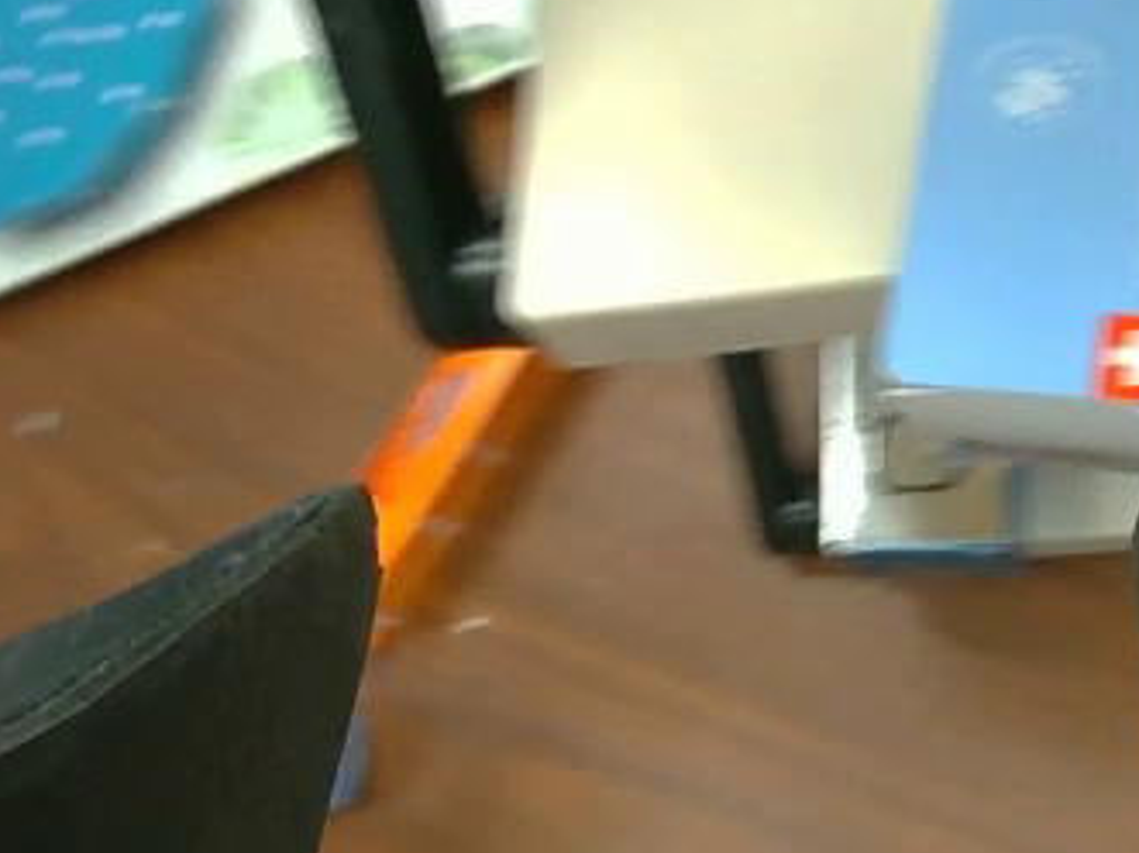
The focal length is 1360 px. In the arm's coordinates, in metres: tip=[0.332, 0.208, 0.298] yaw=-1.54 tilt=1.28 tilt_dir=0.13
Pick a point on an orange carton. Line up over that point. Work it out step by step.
Orange carton: pixel (428, 476)
Where the gripper would land: (1082, 755)
Error right in the image ~ -0.204 m
Error up in the image ~ 0.094 m
Image right, in the arm's axes = (cos(yaw), sin(yaw)) = (cos(-1.54), sin(-1.54)) = (0.031, -1.000)
Image up, in the arm's axes = (-sin(yaw), cos(yaw)) = (1.000, 0.031)
Move = error right * image right + error up * image up = -0.204 * (0.031, -1.000) + 0.094 * (1.000, 0.031) = (0.088, 0.207) m
Target = tip + move = (0.332, 0.208) + (0.088, 0.207) = (0.420, 0.415) m
Distance to move = sqrt(0.088**2 + 0.207**2) = 0.225 m
Lined up before the move (within 0.02 m)? 0.225 >= 0.02, so no
